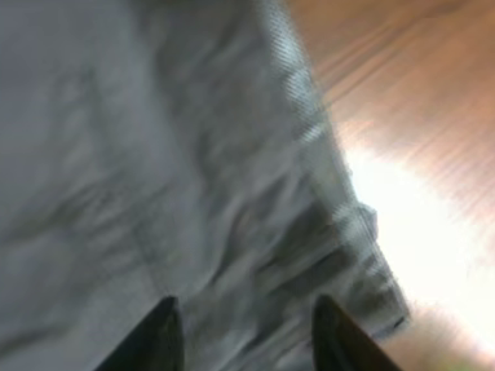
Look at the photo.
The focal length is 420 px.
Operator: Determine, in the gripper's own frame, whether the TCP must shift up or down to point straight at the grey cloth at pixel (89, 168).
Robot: down
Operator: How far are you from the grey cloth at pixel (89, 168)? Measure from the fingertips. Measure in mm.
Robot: 152 mm
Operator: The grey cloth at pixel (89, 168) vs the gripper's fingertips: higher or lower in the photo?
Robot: higher
